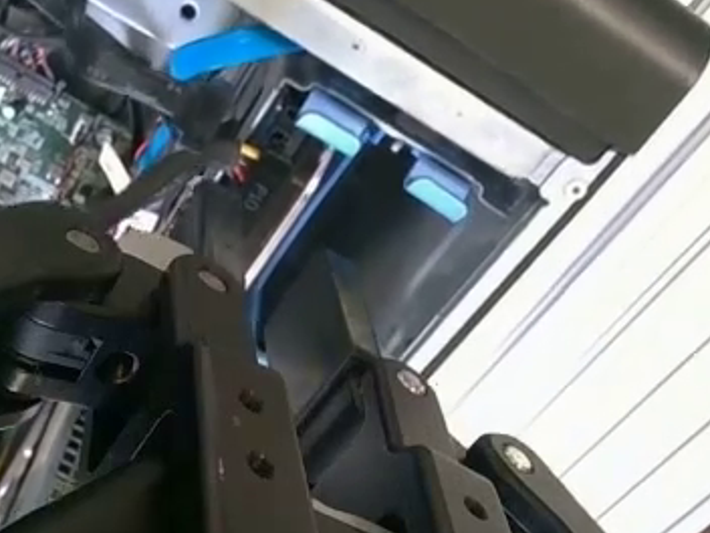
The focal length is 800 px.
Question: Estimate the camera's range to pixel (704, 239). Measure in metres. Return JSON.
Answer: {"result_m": 0.389}

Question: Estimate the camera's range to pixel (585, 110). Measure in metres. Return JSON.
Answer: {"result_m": 0.183}

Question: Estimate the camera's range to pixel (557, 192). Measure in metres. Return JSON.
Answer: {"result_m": 0.194}

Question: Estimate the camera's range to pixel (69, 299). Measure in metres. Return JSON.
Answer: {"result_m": 0.101}

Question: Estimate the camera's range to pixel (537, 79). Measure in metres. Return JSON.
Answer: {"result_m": 0.179}

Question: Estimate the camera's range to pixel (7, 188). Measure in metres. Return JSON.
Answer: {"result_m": 0.341}

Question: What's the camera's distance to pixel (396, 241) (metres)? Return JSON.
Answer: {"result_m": 0.275}

